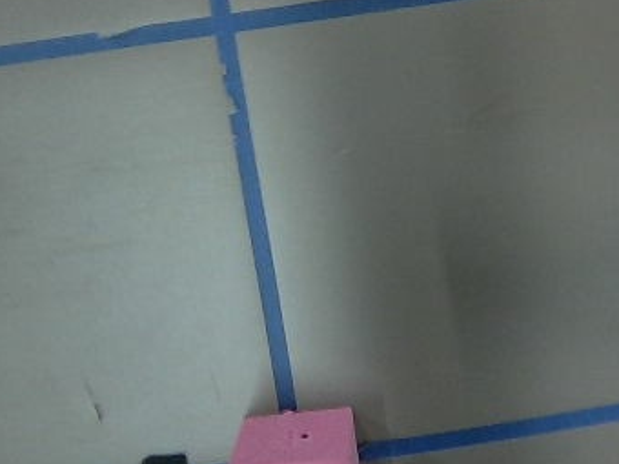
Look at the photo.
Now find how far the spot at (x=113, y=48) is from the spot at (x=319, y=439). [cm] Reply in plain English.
Straight line: 23.5 centimetres.

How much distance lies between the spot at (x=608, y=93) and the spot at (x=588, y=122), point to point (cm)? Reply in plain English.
The distance is about 1.9 centimetres.

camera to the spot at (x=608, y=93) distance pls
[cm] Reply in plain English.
Looks like 44.4 centimetres.

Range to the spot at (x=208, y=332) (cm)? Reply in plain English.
About 48.5 centimetres.

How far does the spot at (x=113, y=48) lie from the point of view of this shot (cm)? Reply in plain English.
Its depth is about 45.5 centimetres.

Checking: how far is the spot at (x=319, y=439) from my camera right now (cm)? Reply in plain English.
The spot at (x=319, y=439) sits about 45.6 centimetres away.

